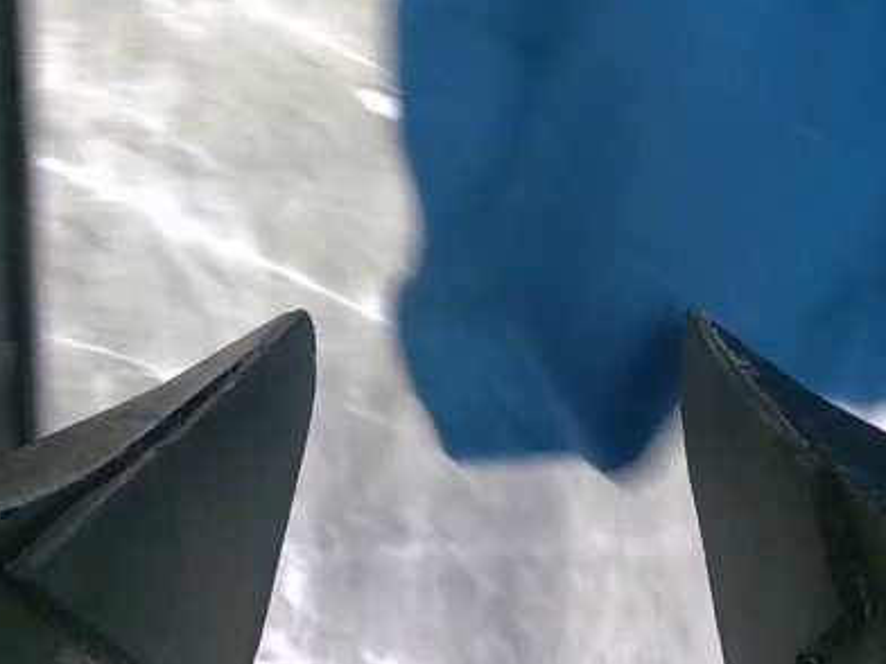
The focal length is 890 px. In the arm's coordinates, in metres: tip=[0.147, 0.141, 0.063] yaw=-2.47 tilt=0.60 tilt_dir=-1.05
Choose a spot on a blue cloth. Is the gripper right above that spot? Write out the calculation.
Blue cloth: at (814, 21)
Spot straight below the gripper: (479, 245)
Gap right in the picture ≈ 0.069 m
Gap up in the picture ≈ 0.048 m
Picture right, in the arm's axes = (cos(yaw), sin(yaw)) = (cos(-2.47), sin(-2.47)) = (-0.783, -0.622)
Picture up, in the arm's axes = (-sin(yaw), cos(yaw)) = (0.622, -0.783)
Move = gap right × picture right + gap up × picture up = 0.069 × (-0.783, -0.622) + 0.048 × (0.622, -0.783) = (-0.024, -0.081) m
New position = tip + move = (0.147, 0.141) + (-0.024, -0.081) = (0.123, 0.060) m
Distance to move = √((-0.024)² + (-0.081)²) = 0.084 m
Lined up (within 0.02 m)? 0.084 ≥ 0.02, so no
